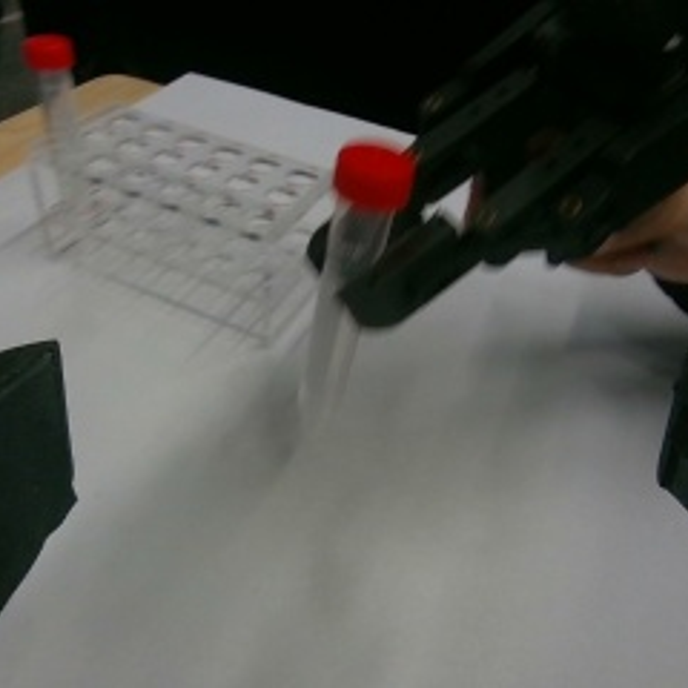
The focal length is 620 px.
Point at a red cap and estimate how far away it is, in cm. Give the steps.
Location: (376, 167)
Opposite edges: (337, 168), (410, 183)
Size in the image = √((410 − 337)² + (183 − 168)²) = 75 px
True size ≈ 2.0 cm
Depth = focal length × true size ÷ size in the image = 620 × 2.0 ÷ 75 = 16.5 cm
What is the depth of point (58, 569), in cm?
24.0
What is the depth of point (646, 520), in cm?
28.3
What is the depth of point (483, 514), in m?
0.277
